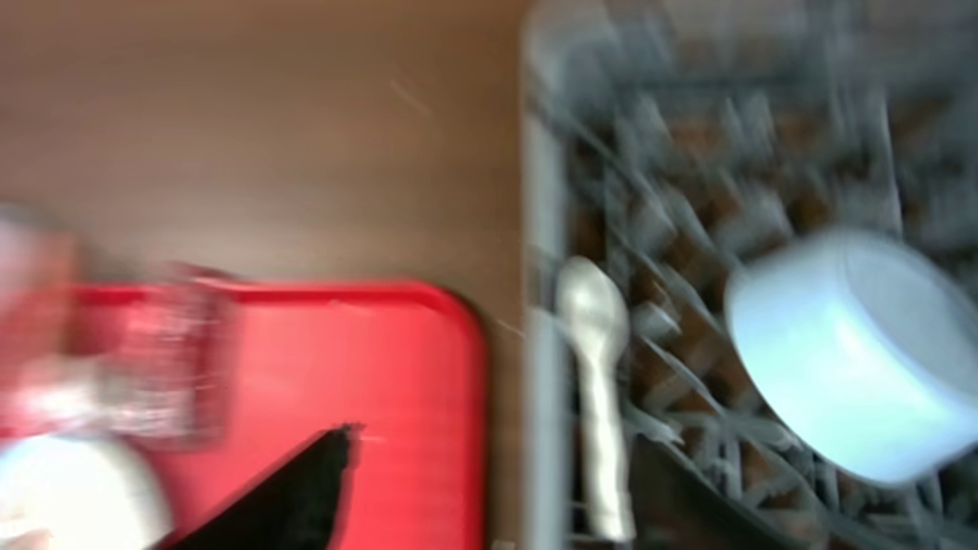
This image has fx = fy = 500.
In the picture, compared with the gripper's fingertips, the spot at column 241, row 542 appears lower.
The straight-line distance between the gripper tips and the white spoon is 21.9 cm.
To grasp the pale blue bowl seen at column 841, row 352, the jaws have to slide right.
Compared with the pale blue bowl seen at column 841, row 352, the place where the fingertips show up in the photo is lower.
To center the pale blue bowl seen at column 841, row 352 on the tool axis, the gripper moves 14.9 cm right and 4.5 cm down.
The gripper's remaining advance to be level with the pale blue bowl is 10.4 cm.
